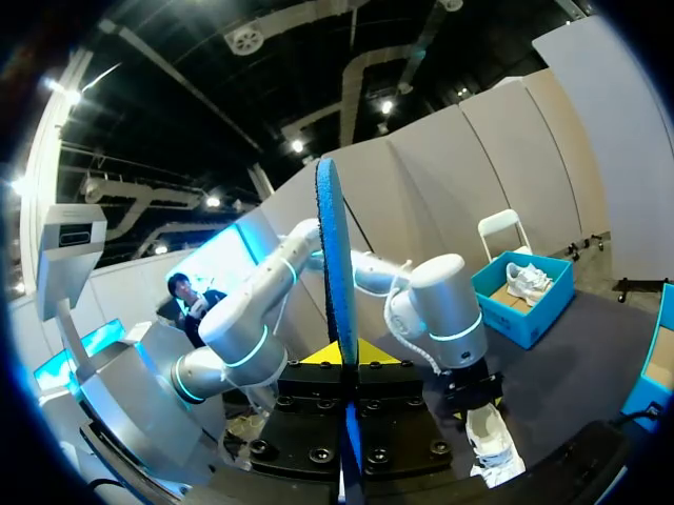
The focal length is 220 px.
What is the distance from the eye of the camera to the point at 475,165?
1.72 metres

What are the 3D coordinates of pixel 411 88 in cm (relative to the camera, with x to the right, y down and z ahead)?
(145.4, -417.4, 412.0)

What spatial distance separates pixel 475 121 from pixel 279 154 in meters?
4.43

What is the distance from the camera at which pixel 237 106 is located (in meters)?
2.99

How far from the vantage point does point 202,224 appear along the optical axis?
449.3 centimetres

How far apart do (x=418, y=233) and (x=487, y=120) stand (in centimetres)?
131.7

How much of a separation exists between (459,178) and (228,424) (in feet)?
12.45

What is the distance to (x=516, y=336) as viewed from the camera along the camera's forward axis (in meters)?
0.52

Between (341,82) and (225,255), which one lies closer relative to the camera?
(225,255)

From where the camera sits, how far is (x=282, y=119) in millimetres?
3957

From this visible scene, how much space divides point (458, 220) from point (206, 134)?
14.852 ft

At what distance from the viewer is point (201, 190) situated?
4212 mm

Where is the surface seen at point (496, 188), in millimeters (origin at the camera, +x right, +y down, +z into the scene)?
(1388, -672, 1725)

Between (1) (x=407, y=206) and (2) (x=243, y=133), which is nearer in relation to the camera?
(1) (x=407, y=206)

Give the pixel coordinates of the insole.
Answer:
(335, 264)

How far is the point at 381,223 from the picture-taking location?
1.79m

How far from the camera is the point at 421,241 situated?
193.7cm
